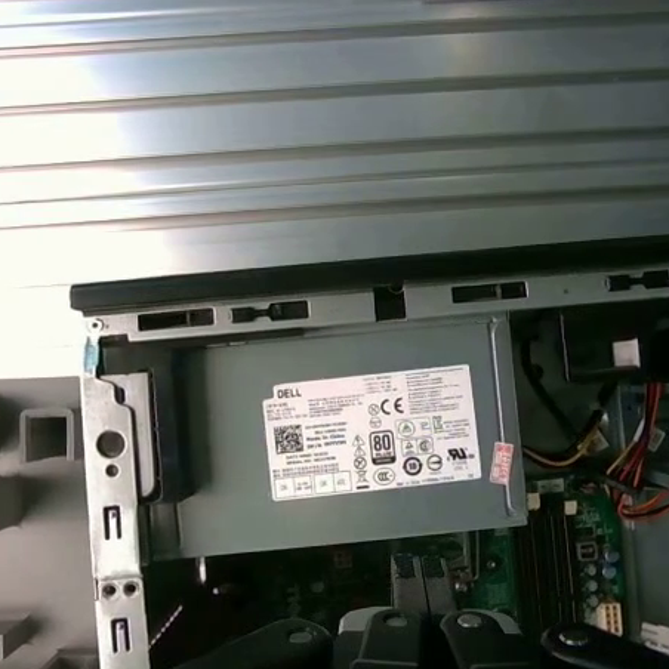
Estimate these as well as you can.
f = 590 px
- camera depth of the grey power supply box at 293,468 (metres): 0.22
- gripper opening for the grey power supply box at 293,468 (metres): 0.08
- the grey power supply box at 293,468 span (metres): 0.12
